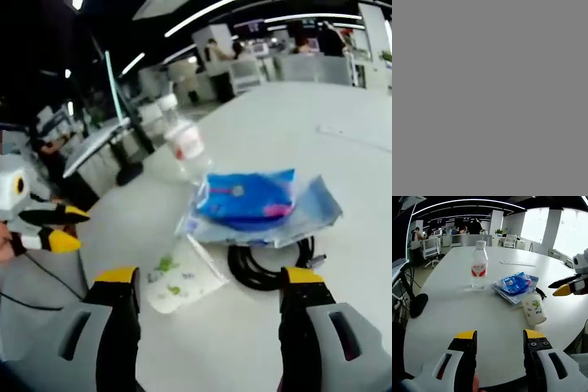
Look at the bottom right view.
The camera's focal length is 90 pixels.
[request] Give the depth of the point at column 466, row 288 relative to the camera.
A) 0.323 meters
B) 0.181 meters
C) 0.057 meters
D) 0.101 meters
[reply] A) 0.323 meters
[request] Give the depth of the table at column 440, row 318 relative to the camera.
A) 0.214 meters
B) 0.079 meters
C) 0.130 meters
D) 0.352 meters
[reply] A) 0.214 meters
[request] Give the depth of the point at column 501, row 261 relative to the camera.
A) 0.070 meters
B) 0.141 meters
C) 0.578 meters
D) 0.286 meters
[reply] C) 0.578 meters
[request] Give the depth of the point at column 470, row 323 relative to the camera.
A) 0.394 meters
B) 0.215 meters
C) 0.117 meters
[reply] B) 0.215 meters
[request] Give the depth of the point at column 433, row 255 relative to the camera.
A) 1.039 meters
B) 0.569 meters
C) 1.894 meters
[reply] C) 1.894 meters
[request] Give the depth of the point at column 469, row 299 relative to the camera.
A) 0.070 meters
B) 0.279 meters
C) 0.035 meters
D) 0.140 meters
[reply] B) 0.279 meters
